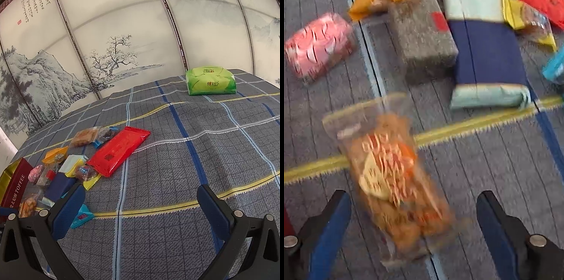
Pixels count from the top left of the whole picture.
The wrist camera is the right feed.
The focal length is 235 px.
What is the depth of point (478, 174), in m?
0.141
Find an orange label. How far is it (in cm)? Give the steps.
Position in the image: (395, 176)
Edge pixels: (386, 197), (391, 140)
Size in pixels = √((391 - 386)² + (197 - 140)²) = 57 px
Actual size ≈ 3.1 cm
Depth = focal length · actual size / size in pixels = 235 · 3.1 / 57 = 12.8 cm
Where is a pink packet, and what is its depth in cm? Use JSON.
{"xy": [319, 49], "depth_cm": 14.2}
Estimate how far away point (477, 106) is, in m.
0.153
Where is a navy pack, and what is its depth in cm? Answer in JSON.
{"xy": [487, 54], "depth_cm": 14.8}
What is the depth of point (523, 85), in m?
0.142
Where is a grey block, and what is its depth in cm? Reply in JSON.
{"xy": [422, 38], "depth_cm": 14.0}
